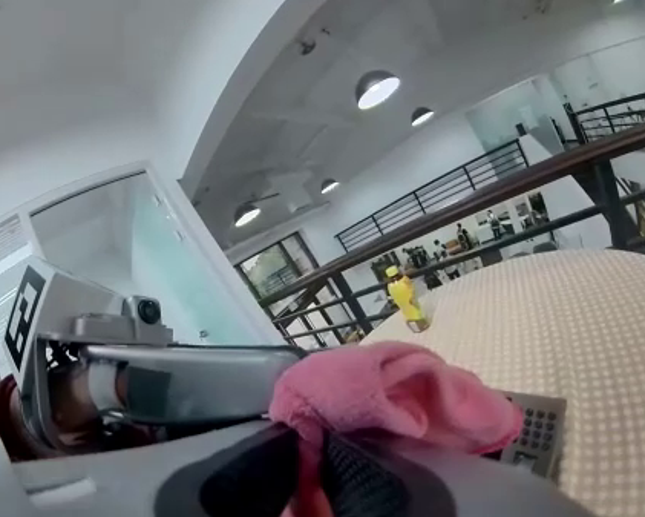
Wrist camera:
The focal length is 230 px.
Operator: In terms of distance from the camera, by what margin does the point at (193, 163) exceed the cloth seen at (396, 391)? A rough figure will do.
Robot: Just about 5 ft.
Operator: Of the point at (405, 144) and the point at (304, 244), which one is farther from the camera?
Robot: The point at (304, 244) is more distant.
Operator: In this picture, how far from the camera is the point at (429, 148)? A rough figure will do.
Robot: Somewhere near 21 ft.
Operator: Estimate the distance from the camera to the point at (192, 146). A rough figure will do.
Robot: Approximately 5 ft.
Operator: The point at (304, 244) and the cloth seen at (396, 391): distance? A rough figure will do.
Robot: Close to 26 ft.
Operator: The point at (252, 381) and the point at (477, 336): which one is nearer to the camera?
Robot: The point at (252, 381) is closest.
